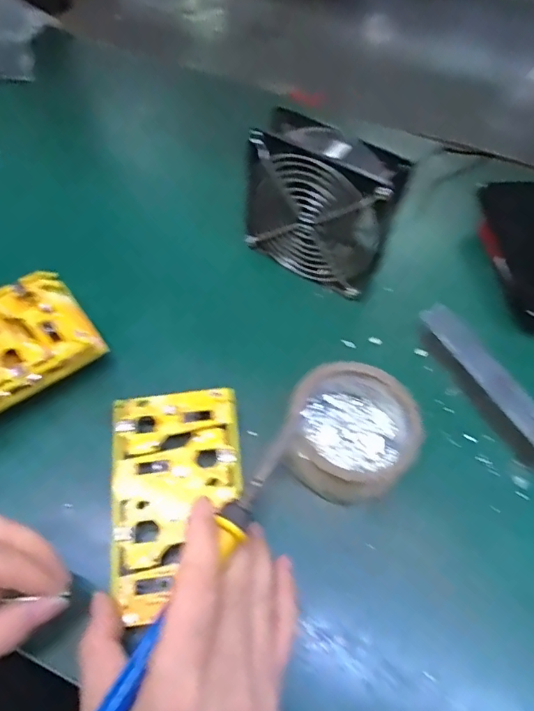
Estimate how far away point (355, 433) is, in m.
0.302
